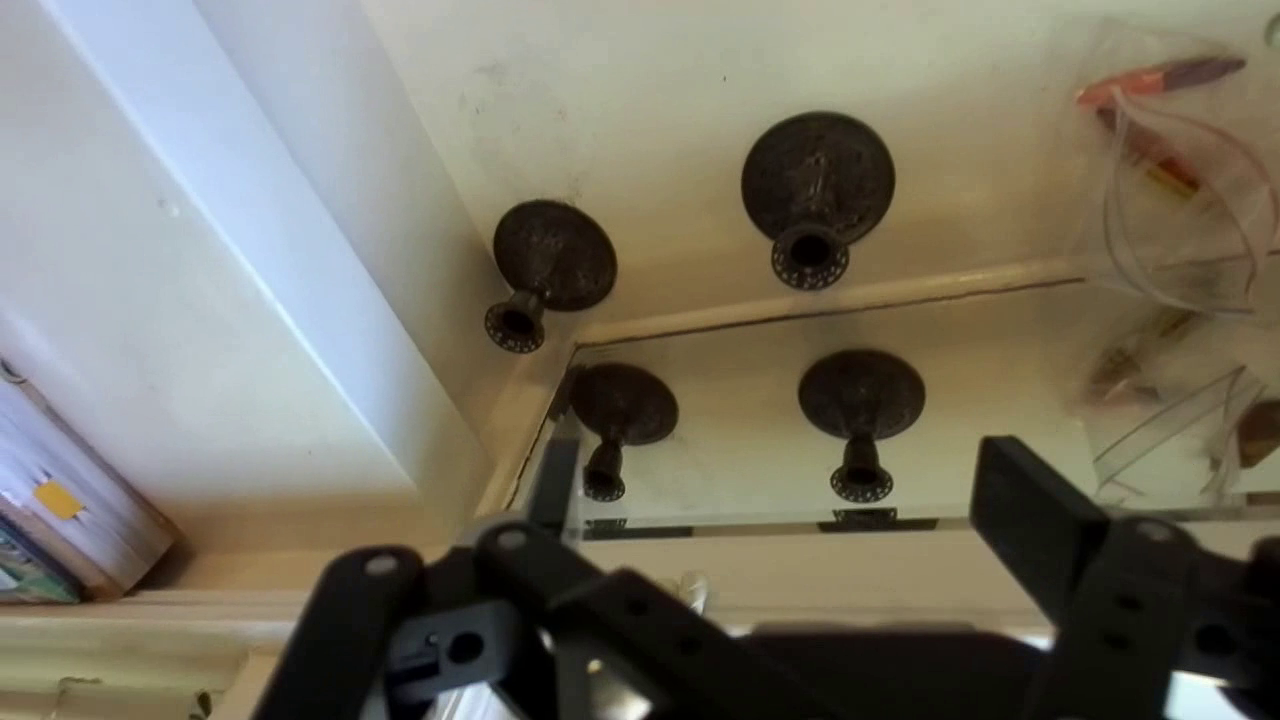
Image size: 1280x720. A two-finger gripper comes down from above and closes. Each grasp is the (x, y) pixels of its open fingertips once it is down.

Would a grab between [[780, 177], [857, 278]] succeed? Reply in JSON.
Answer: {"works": true}

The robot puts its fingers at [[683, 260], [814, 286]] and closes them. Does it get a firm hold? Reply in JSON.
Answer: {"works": false, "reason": "slips"}

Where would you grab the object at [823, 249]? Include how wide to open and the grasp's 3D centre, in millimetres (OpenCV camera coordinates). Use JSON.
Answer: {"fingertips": [[757, 233], [867, 238]], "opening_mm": 62, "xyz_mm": [95, -74, 417]}

